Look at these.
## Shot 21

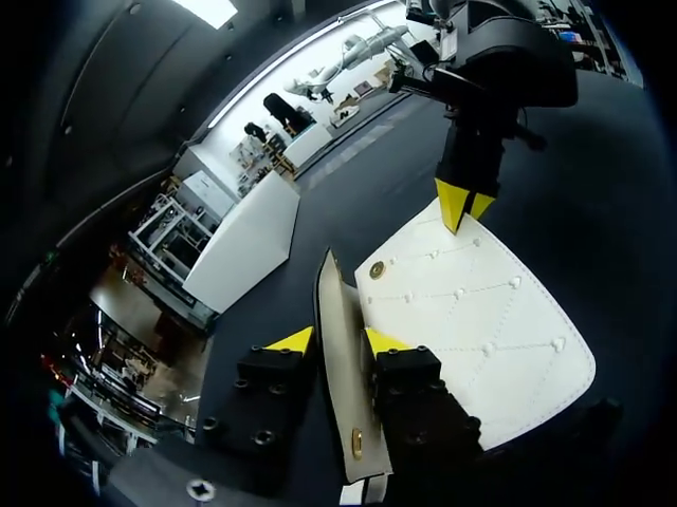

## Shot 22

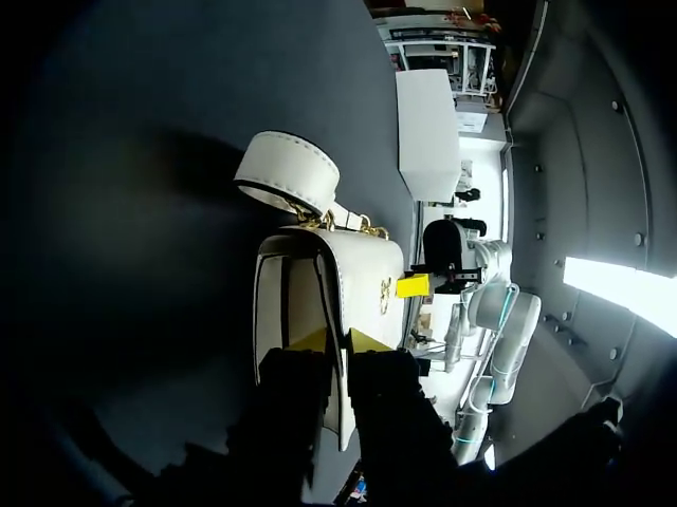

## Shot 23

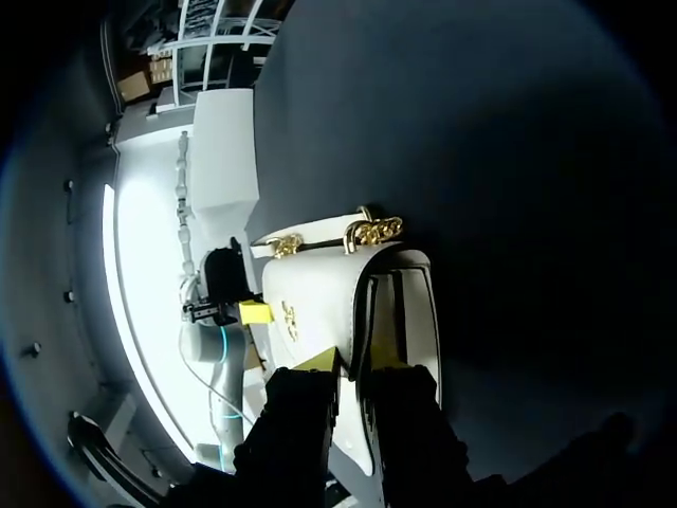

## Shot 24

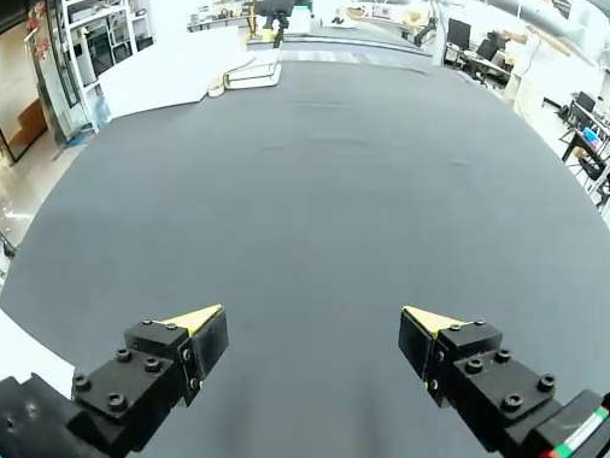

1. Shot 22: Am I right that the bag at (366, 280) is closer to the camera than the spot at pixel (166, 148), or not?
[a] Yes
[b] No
b
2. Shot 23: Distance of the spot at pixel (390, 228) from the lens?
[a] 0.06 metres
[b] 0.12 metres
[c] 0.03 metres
b
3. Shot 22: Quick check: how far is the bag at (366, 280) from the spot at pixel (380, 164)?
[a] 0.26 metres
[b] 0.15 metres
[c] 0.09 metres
a
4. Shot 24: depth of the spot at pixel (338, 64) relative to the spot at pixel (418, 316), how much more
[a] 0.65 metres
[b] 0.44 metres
a
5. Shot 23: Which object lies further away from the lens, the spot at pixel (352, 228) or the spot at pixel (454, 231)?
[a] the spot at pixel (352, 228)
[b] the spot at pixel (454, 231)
a
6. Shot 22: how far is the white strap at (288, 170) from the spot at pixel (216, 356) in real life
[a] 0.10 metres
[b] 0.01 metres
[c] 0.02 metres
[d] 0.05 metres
a
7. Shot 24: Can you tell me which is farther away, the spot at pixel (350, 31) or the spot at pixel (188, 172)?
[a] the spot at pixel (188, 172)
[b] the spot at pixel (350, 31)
b
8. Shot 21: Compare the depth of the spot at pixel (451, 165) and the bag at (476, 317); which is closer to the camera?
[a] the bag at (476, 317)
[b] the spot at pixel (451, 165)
a
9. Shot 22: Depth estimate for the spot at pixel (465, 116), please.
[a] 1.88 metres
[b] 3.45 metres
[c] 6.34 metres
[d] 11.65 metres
b
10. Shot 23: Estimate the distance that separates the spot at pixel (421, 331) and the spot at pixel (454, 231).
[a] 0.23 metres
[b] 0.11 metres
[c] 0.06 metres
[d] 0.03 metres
c
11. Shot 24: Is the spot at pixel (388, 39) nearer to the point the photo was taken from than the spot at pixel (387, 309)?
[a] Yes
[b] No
b
